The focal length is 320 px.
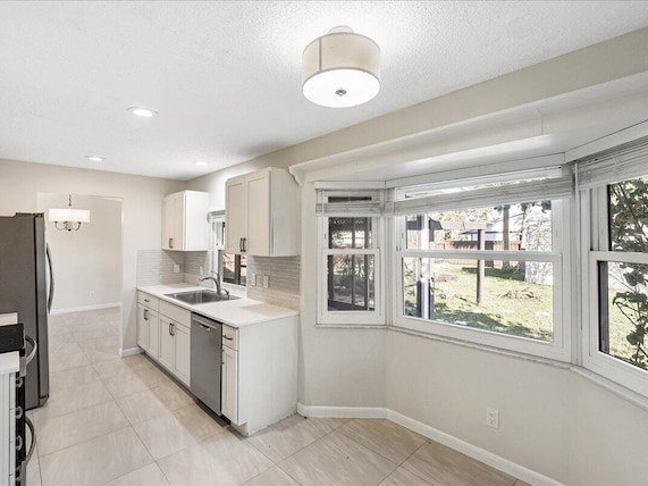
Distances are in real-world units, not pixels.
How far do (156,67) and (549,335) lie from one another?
2734mm

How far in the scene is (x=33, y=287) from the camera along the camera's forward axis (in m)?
2.72

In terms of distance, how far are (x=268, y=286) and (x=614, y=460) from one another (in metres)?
2.64

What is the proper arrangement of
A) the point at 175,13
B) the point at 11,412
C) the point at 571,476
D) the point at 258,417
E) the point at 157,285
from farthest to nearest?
the point at 157,285
the point at 258,417
the point at 571,476
the point at 11,412
the point at 175,13

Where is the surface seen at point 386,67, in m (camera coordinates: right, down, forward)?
(0.31, -0.89, 1.66)

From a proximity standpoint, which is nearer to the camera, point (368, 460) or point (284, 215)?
point (368, 460)

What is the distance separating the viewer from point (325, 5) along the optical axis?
1.21 meters

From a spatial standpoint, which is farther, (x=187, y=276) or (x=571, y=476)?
(x=187, y=276)

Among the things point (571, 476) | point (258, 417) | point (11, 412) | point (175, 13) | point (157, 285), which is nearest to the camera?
point (175, 13)

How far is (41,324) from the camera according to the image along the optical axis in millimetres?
2751

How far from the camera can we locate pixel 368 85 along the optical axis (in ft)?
4.26

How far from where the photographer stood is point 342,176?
2.59m

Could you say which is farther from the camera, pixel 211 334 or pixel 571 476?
pixel 211 334

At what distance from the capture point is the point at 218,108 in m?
2.14

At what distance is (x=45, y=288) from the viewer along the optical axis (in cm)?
280

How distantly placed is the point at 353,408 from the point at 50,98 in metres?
3.12

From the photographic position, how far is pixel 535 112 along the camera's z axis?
5.39ft

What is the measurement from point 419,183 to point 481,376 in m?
1.44

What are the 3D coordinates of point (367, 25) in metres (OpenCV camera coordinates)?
(0.17, -0.89, 1.33)

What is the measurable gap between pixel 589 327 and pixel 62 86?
10.9 ft

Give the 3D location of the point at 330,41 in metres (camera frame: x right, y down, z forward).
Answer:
(0.02, -0.75, 1.22)

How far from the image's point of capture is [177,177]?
14.5ft

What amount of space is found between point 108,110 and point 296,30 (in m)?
1.58
